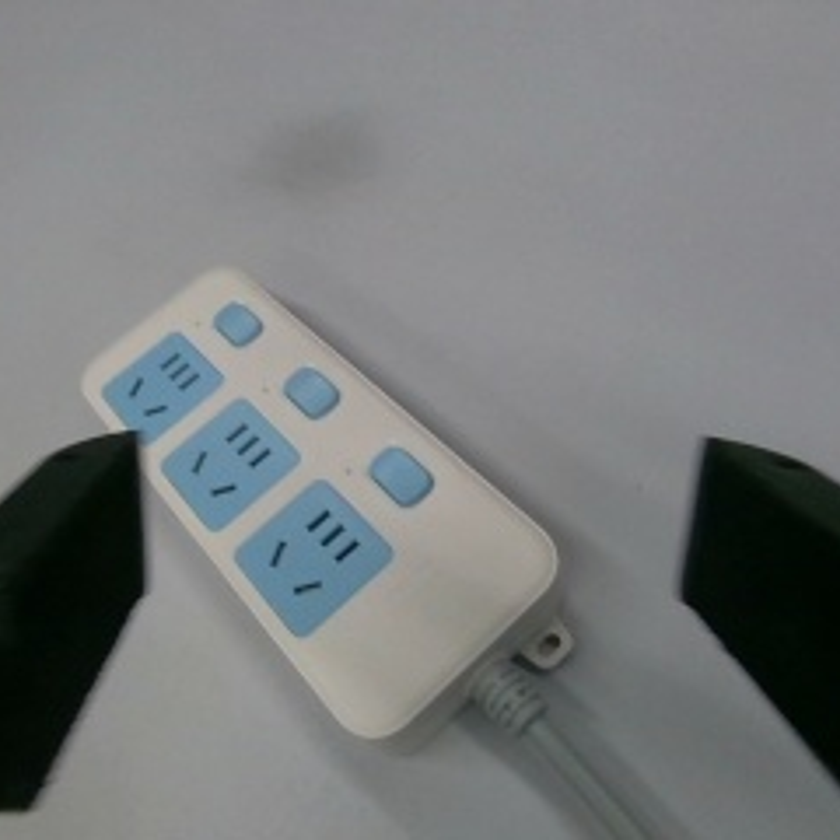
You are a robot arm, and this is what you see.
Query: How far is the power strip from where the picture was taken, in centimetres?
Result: 20.0
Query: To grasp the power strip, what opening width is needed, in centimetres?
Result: 6.9
